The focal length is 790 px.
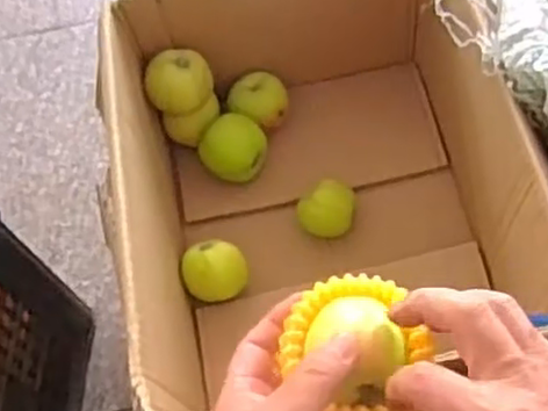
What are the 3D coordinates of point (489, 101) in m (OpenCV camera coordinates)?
(0.181, -0.088, 0.654)

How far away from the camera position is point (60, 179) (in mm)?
1146

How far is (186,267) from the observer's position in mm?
745

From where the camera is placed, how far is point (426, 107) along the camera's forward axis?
2.772 feet

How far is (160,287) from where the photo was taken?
66.6 centimetres

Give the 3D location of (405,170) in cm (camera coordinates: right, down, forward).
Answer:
(13.9, -3.7, 82.5)

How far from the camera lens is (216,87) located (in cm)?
84.6

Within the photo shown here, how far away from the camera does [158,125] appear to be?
0.82m

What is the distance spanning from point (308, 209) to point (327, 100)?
0.17m

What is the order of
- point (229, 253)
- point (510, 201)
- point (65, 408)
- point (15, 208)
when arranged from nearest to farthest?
1. point (510, 201)
2. point (229, 253)
3. point (65, 408)
4. point (15, 208)

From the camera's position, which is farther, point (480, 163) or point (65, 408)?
point (65, 408)

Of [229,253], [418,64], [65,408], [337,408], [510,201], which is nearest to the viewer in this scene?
[337,408]

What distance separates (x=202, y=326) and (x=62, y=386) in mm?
280

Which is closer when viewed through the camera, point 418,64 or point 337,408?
point 337,408

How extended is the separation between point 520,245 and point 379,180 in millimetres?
203

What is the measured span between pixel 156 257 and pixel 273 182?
0.718 ft

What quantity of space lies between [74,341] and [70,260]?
0.494 feet

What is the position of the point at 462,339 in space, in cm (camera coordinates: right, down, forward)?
(9.5, 6.8, 39.7)

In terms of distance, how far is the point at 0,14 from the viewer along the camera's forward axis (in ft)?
4.30

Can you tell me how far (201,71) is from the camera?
30.59 inches

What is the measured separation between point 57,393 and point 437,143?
0.52 m

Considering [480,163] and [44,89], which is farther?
[44,89]

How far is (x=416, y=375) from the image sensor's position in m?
0.40
